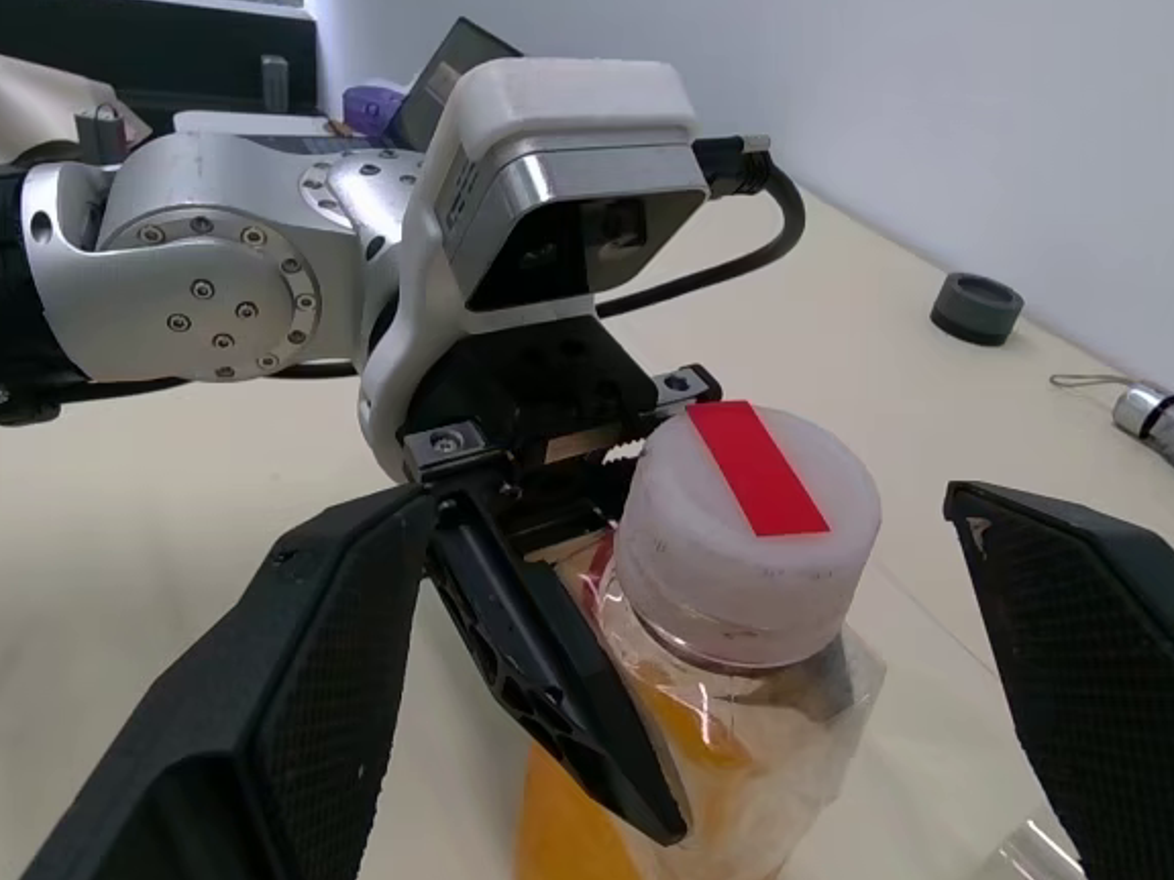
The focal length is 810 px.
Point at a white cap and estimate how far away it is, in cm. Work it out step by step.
Location: (746, 599)
Edges: (630, 497), (860, 573)
Apparent span = sqrt((860 - 630)^2 + (573 - 497)^2) = 242 px
True span: about 3.8 cm
Depth = focal length * true span / apparent span = 810 * 3.8 / 242 = 12.7 cm
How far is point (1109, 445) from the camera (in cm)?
53.2
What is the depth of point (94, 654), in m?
0.271
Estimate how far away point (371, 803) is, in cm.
8.0
